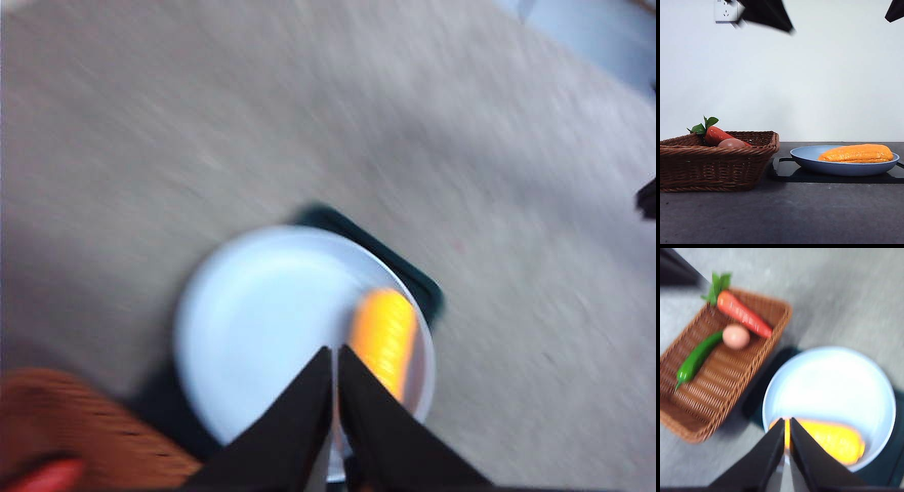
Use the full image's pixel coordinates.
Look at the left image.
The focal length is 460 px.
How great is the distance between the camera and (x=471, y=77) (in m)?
0.646

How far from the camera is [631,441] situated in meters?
0.427

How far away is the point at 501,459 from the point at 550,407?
2.89 inches

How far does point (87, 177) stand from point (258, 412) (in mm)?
262

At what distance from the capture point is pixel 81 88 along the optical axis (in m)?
0.470

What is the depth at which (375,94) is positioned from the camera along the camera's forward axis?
579mm

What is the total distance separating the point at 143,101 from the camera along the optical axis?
1.579 feet

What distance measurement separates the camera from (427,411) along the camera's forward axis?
15.01 inches

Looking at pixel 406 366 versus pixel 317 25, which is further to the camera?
pixel 317 25

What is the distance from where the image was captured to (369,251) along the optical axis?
1.506ft

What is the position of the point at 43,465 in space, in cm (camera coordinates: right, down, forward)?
(-18.3, 13.7, 29.1)

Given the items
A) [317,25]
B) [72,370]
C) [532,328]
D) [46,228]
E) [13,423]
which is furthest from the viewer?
[317,25]

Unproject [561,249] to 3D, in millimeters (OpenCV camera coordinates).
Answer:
(254, 3, 528)

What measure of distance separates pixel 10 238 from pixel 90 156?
103 mm

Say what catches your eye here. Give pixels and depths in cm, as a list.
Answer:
- plate [256,319]: 39.5 cm

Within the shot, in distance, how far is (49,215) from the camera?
39.7cm

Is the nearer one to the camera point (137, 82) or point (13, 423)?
point (13, 423)

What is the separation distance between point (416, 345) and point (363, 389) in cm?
31.1
